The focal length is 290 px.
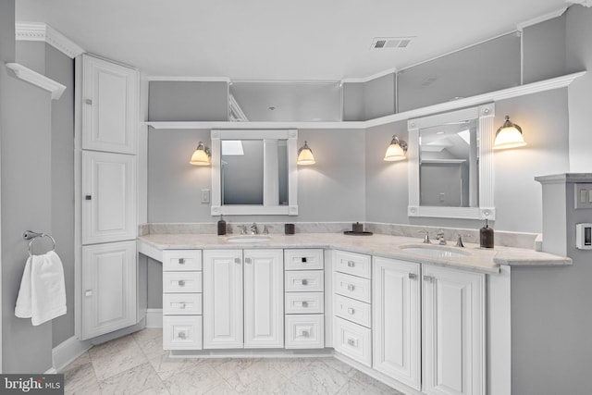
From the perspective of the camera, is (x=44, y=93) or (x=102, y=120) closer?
(x=44, y=93)

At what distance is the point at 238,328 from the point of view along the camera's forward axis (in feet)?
7.51

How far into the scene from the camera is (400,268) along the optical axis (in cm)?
188

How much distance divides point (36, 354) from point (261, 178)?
2.04 metres

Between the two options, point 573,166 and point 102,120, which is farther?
point 102,120

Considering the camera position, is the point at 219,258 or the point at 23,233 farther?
the point at 219,258

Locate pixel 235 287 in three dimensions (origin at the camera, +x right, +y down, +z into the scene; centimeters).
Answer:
(-48, 72, 229)

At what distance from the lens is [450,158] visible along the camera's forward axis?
2.41 meters

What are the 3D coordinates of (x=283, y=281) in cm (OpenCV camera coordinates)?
(-10, 68, 230)

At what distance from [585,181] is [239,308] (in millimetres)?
2327

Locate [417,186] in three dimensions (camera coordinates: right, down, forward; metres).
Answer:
(1.10, -0.10, 2.59)

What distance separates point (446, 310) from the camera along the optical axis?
168 centimetres

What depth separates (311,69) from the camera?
8.90 feet

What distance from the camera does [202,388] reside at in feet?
6.40

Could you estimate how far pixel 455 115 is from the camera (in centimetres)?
233

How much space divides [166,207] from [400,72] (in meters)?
2.65

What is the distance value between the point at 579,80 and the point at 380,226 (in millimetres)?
1746

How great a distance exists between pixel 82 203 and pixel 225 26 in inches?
71.8

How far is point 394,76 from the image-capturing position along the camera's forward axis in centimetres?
274

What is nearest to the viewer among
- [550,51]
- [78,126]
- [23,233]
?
[23,233]

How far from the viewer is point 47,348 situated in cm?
177

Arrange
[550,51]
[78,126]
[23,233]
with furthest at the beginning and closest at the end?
[78,126], [550,51], [23,233]

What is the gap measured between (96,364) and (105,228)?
1.09 metres
